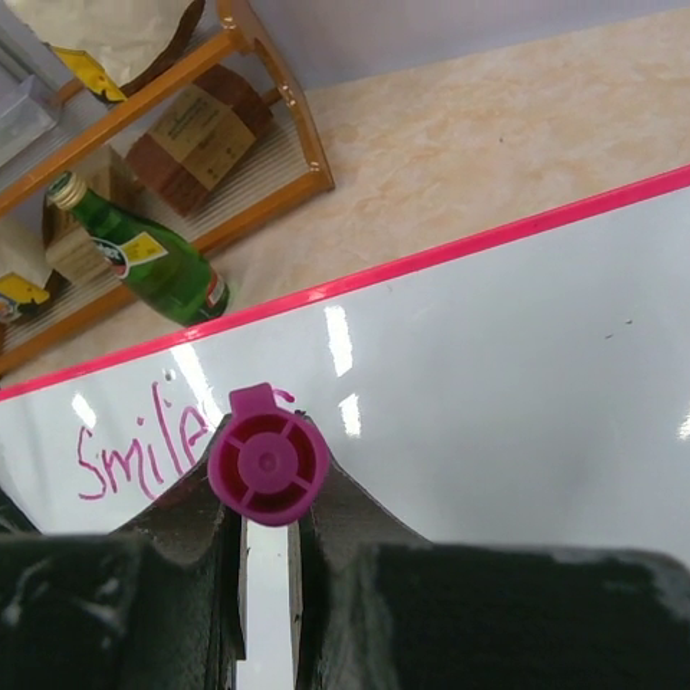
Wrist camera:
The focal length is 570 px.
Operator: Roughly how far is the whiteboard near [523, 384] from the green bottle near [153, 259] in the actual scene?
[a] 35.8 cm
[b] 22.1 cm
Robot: a
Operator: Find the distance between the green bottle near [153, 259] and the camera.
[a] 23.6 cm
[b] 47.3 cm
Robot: b
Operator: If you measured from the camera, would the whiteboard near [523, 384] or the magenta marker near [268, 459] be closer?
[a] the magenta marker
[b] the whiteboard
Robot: a
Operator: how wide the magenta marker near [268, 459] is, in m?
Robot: 0.016 m
